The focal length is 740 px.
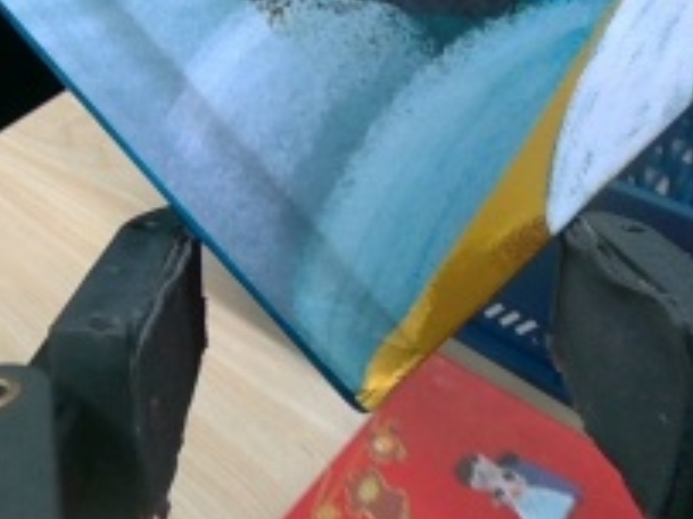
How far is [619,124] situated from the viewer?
0.294 ft

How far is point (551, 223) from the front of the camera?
90 millimetres

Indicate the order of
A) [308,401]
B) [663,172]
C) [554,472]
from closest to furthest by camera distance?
1. [554,472]
2. [663,172]
3. [308,401]

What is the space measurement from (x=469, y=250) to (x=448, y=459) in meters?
0.131

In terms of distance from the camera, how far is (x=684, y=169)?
0.257 m

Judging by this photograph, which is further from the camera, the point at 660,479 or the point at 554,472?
the point at 554,472

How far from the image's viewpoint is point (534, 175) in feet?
0.289

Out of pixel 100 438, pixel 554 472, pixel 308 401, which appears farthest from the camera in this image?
pixel 308 401

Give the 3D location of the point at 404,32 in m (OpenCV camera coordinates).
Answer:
(0.006, -0.025, 0.081)

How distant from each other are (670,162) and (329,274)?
0.194 m

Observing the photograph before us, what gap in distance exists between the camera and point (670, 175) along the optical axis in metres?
0.250

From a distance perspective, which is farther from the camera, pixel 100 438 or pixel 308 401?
pixel 308 401

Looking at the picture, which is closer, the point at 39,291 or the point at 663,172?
the point at 663,172

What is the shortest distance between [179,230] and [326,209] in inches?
0.70

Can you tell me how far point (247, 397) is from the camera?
0.280 meters

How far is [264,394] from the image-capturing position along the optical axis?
27.9 centimetres

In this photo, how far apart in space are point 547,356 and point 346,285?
0.189 m

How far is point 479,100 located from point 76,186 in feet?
1.140

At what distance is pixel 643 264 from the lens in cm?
8.2

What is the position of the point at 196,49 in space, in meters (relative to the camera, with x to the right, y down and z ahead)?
(-0.016, -0.023, 0.079)

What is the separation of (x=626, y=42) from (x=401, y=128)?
0.029 metres

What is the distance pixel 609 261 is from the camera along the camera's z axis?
0.279 feet

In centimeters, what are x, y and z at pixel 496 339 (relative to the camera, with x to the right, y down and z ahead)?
(5.4, 2.8, 27.3)
